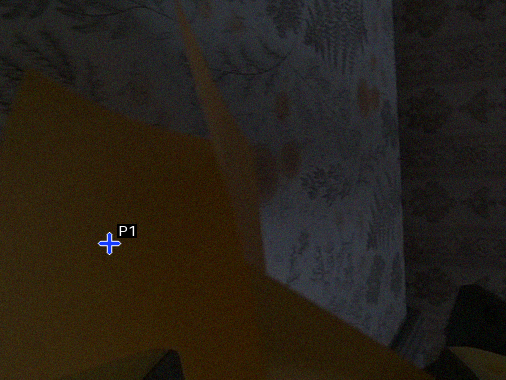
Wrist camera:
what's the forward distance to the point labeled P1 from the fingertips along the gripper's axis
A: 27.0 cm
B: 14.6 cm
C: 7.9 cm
C
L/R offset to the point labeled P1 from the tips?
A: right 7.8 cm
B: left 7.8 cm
B
